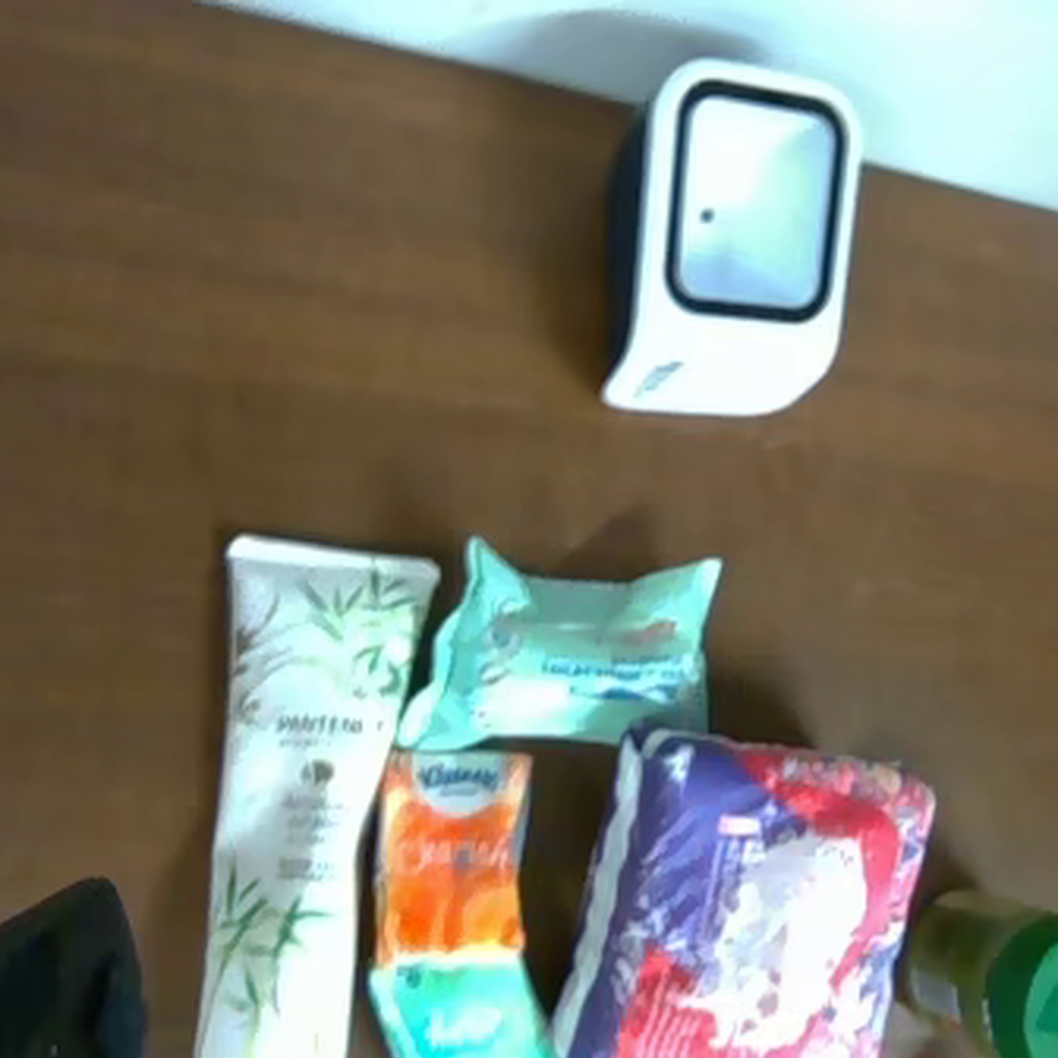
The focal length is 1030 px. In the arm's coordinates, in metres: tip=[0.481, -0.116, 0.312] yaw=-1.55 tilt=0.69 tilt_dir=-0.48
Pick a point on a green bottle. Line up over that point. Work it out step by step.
Green bottle: pixel (1018, 977)
Spot straight below the gripper: (346, 763)
Offset right in the picture ≈ 0.253 m
Offset up in the picture ≈ -0.083 m
Picture right, in the arm's axes = (cos(yaw), sin(yaw)) = (cos(-1.55), sin(-1.55)) = (0.021, -1.000)
Picture up, in the arm's axes = (-sin(yaw), cos(yaw)) = (1.000, 0.021)
Move = offset right × picture right + offset up × picture up = 0.253 × (0.021, -1.000) + (-0.083) × (1.000, 0.021) = (-0.078, -0.255) m
New position = tip + move = (0.481, -0.116) + (-0.078, -0.255) = (0.403, -0.371) m
Distance to move = √((-0.078)² + (-0.255)²) = 0.267 m
Lined up already (within 0.02 m)? 0.267 ≥ 0.02, so no
